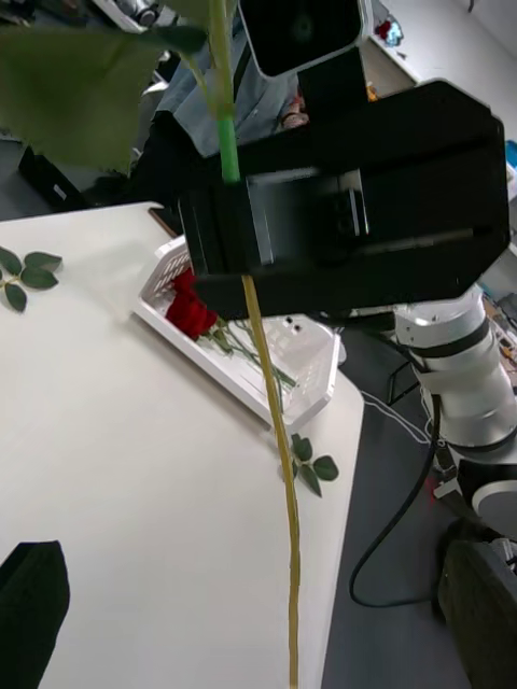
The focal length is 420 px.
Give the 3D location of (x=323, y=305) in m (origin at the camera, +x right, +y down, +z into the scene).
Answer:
(0.025, -0.015, 0.156)

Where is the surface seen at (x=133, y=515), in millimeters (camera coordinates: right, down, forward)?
(-137, 190, 468)

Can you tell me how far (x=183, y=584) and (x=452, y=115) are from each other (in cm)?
48.4

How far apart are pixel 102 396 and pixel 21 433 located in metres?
0.118

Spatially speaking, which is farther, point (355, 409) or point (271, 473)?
point (355, 409)

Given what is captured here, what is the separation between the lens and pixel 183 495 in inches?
20.82

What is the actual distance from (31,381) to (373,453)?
2.342 meters

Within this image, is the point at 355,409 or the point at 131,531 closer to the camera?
the point at 131,531

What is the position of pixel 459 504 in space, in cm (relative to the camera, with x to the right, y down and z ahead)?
(135.2, 106.6, 279.0)

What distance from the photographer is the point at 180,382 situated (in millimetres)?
667

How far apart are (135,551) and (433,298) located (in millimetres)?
426

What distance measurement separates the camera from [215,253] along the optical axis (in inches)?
5.58

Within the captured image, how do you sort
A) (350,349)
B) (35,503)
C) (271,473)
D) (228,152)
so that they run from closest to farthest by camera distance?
(228,152) < (35,503) < (271,473) < (350,349)

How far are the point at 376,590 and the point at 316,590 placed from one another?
4.760ft

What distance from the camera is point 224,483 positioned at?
0.585m

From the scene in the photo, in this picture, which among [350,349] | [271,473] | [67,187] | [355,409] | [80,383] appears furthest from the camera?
[350,349]

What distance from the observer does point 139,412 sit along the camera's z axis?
0.573m

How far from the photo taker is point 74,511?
42.9cm

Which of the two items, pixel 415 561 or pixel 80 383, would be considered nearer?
pixel 80 383

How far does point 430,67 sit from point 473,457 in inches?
222.74

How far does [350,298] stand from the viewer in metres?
0.151

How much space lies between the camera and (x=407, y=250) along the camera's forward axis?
13.5 centimetres

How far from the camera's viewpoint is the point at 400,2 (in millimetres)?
4632
